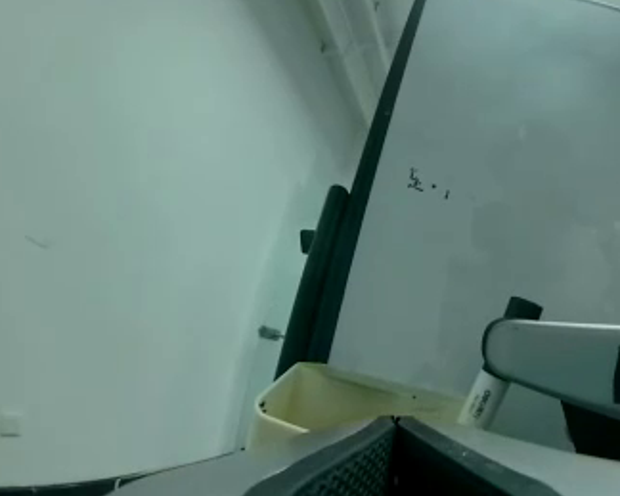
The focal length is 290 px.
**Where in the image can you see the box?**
(x=307, y=399)

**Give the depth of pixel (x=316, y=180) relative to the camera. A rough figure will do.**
around 9 feet

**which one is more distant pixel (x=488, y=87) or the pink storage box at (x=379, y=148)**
I can't answer that: there isn't a pink storage box in the photo.

